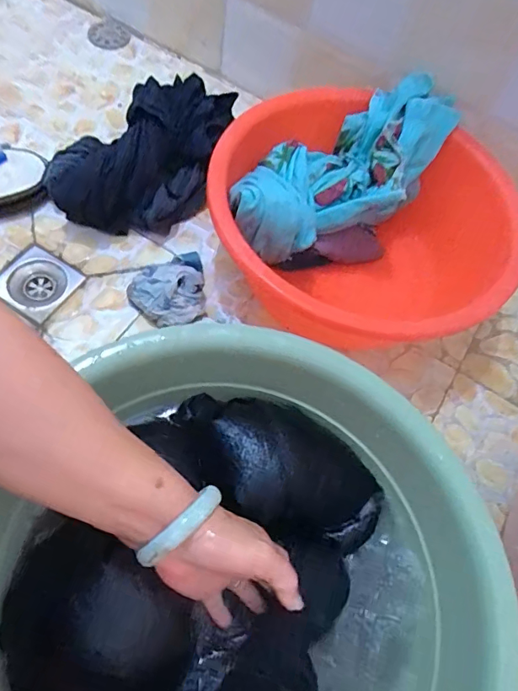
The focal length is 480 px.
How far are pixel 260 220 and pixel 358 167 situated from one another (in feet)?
0.654

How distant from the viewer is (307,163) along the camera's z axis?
2.131 ft

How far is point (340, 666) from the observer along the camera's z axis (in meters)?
0.404

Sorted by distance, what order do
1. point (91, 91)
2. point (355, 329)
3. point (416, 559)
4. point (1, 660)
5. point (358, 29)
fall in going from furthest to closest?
point (358, 29), point (91, 91), point (355, 329), point (416, 559), point (1, 660)

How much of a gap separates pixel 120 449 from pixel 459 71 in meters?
0.920

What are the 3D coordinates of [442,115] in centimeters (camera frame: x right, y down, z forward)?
(24.7, -30.9, 68.5)

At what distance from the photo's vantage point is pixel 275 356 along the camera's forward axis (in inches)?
17.97

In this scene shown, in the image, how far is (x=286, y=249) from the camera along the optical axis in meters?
0.618

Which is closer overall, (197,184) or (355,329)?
(355,329)

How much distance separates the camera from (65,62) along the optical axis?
2.587ft

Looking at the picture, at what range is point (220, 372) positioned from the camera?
46.9cm

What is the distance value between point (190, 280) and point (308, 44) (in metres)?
0.401

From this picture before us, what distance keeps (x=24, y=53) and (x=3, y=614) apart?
828 millimetres

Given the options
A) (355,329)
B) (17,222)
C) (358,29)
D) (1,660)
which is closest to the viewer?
(1,660)

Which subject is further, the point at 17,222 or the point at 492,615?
the point at 17,222

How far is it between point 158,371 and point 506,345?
0.510 meters

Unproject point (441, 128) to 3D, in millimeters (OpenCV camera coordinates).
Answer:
(247, -293, 686)

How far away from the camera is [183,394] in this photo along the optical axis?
0.480 metres

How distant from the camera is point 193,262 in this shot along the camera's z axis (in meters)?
0.654

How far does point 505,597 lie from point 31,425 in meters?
0.374

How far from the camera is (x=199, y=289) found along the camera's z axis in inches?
24.50

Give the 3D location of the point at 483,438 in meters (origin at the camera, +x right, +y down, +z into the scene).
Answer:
(0.289, 0.122, 0.627)

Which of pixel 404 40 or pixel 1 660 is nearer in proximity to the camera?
pixel 1 660
